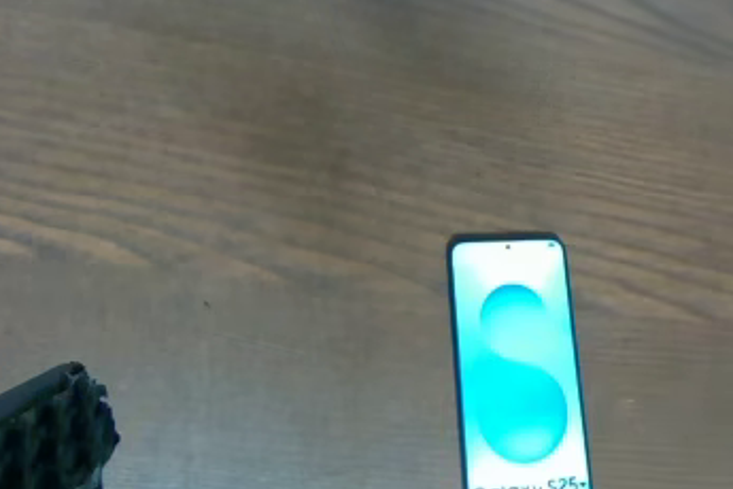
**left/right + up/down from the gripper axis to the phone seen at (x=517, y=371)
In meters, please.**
It's 0.043 m to the right and 0.217 m down in the gripper's frame.

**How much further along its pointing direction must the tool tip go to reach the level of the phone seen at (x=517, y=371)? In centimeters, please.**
Close to 24.7 cm.

